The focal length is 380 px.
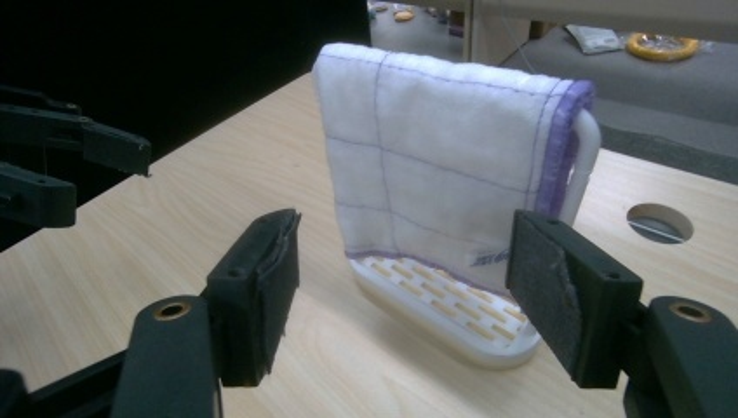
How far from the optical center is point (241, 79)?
4.377 ft

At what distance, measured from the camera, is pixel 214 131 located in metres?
0.556

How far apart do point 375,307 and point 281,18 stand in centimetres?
133.6

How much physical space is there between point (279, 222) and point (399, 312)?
0.769ft

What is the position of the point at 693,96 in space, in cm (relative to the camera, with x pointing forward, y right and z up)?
(147.4, 127.7, 44.0)

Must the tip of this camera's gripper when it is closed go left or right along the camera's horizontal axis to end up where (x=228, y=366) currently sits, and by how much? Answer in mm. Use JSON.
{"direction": "left", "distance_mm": 35}

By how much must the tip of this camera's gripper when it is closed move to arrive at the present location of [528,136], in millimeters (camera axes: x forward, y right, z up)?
(43, 57, 36)

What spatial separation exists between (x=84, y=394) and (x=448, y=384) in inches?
9.76

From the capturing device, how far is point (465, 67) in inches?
6.61

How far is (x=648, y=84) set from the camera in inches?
61.80

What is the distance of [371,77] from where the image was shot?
7.48 inches

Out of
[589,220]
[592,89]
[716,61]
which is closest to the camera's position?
[592,89]

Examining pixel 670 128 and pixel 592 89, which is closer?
pixel 592 89

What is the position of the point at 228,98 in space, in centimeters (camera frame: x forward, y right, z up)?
(133.2, -49.1, 39.0)

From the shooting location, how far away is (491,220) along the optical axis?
7.54 inches

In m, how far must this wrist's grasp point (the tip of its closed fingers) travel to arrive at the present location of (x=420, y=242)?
0.129

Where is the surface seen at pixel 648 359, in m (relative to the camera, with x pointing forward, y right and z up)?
(0.062, 0.047, -0.025)

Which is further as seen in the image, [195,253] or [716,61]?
[716,61]

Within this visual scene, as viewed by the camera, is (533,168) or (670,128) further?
(670,128)

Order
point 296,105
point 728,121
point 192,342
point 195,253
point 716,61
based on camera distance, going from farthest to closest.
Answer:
1. point 716,61
2. point 728,121
3. point 296,105
4. point 195,253
5. point 192,342

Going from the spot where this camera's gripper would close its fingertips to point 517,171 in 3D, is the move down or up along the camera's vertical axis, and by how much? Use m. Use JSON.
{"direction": "up", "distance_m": 0.023}

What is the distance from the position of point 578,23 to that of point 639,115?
1.407 feet

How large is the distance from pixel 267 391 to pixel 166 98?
1.148 metres

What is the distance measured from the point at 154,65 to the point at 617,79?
1.789 meters

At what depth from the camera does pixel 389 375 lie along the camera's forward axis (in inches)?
10.79

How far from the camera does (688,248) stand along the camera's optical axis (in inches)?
12.30

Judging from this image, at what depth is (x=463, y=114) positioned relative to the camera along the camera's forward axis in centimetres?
16.8
